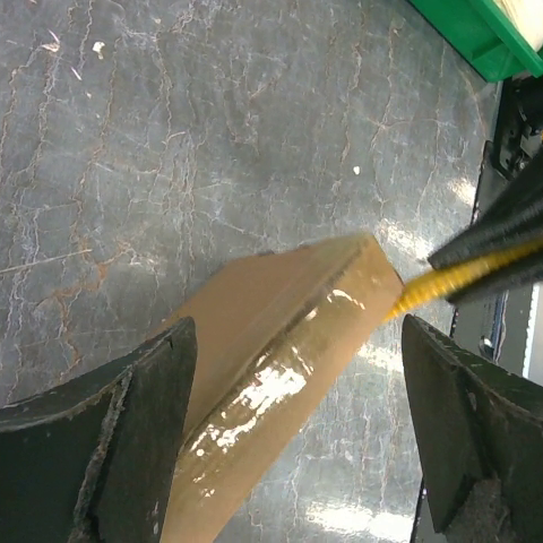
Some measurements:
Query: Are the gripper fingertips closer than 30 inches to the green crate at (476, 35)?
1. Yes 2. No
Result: 1.
